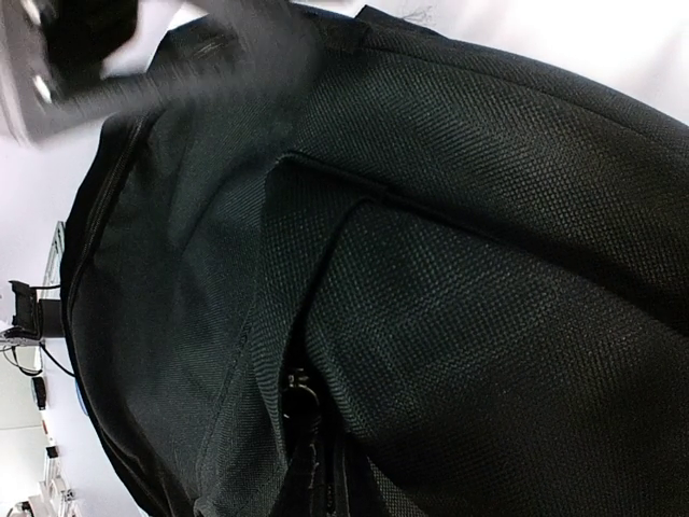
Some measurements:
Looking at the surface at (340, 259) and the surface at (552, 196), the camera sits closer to the surface at (552, 196).
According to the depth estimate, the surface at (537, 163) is 75 mm from the camera.
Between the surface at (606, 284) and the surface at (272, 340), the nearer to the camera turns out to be the surface at (606, 284).
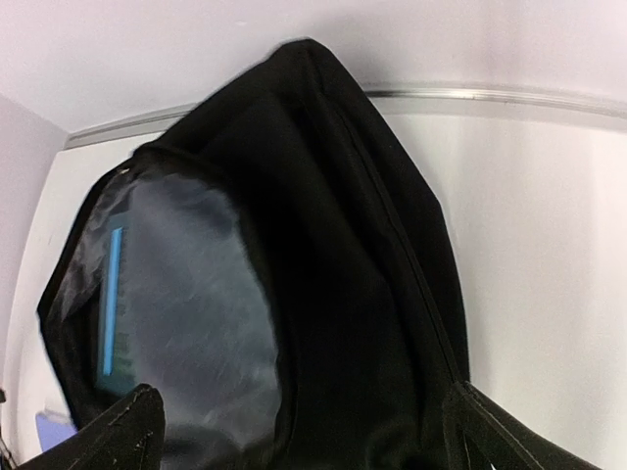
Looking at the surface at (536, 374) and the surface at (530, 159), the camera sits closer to the surface at (536, 374).
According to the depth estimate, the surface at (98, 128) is 550 mm from the camera.
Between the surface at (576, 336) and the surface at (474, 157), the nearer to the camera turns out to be the surface at (576, 336).
